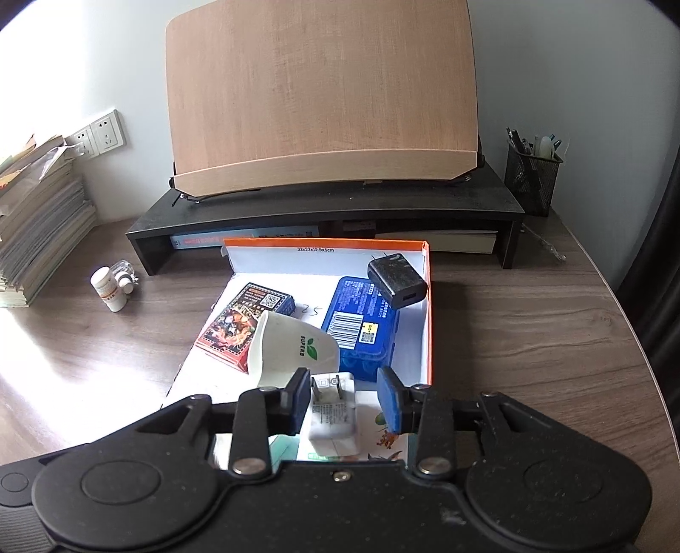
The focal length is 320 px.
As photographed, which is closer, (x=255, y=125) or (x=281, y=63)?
(x=281, y=63)

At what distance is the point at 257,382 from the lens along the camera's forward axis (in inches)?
7.16

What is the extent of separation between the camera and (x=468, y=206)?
29.5 centimetres

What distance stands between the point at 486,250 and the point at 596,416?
0.228 metres

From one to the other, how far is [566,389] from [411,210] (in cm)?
22.5

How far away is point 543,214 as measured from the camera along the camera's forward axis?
407 mm

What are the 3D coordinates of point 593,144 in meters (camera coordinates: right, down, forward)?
(0.448, -0.273, 0.378)

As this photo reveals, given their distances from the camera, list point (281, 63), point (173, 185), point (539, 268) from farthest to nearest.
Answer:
point (173, 185) > point (539, 268) > point (281, 63)

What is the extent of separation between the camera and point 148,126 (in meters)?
0.446

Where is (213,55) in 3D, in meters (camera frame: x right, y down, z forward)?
(-0.160, -0.302, 0.284)

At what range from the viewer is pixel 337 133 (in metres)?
0.326

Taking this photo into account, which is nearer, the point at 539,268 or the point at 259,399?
the point at 259,399

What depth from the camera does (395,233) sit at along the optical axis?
0.349 metres

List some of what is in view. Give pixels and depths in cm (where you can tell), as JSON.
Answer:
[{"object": "mesh pen cup", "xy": [533, 178]}, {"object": "shallow orange-edged box", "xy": [429, 324], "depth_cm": 22.7}, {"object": "dark wood-grain desk", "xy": [531, 340], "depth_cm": 25.9}, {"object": "white pill bottle", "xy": [109, 289], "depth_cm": 33.0}, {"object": "black monitor riser", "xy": [330, 209], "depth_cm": 31.4}]

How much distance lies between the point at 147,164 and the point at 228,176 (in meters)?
0.308

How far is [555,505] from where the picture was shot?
0.037m

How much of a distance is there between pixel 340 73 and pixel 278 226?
19.0cm

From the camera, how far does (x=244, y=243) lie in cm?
34.3
